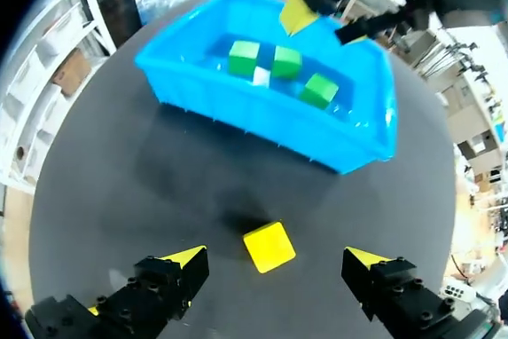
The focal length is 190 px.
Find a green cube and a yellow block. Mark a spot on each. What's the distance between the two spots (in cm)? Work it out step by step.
Green cube: pixel (320, 90), depth ≈ 16.8 cm
Yellow block: pixel (269, 246), depth ≈ 13.1 cm
Offset across the image ≈ 14.7 cm
Depth offset = 16.8 - 13.1 = 3.7 cm
Straight-line distance = sqrt(offset across the image^2 + depth offset^2) = sqrt(14.7^2 + 3.7^2) = 15.2 cm
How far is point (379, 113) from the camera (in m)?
0.146
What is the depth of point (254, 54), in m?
0.166
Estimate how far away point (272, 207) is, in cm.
17.0
